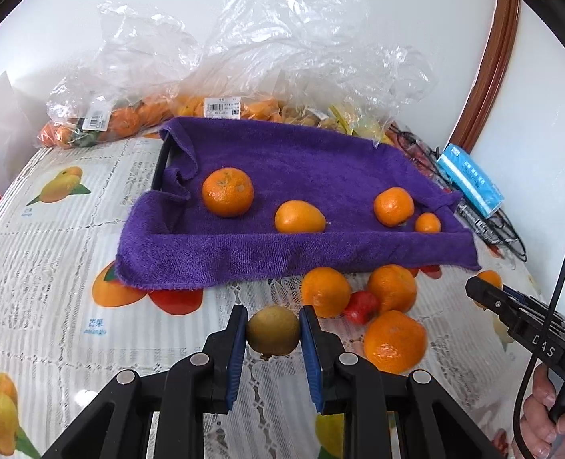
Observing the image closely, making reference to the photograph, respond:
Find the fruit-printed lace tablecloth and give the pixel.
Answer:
(37, 276)

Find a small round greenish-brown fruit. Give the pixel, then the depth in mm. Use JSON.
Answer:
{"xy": [273, 330], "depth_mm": 101}

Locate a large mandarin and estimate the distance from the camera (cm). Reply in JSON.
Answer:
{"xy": [228, 191], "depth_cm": 18.1}

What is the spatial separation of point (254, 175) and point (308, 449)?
0.795ft

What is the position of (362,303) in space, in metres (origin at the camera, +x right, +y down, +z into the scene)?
(0.054, 0.048, 0.153)

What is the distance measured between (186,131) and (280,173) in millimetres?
125

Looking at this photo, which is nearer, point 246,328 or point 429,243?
point 246,328

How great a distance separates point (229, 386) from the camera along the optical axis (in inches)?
2.59

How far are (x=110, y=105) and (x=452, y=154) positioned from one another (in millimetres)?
573

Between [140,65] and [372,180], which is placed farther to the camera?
[372,180]

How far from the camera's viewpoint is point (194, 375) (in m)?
0.064

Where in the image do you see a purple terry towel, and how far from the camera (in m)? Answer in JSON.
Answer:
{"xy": [297, 164], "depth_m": 0.294}

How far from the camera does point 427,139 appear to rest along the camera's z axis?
582mm

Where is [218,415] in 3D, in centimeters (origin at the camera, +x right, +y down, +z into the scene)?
(-3.3, 9.7, 9.9)

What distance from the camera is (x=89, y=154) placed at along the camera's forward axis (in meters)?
0.233

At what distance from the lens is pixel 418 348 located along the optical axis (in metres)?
0.120

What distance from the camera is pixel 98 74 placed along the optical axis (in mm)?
183

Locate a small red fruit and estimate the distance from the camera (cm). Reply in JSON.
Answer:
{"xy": [363, 311], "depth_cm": 15.1}

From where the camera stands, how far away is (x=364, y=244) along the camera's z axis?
0.174 m

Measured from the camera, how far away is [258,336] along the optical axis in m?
0.102

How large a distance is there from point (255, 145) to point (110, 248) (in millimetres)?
214
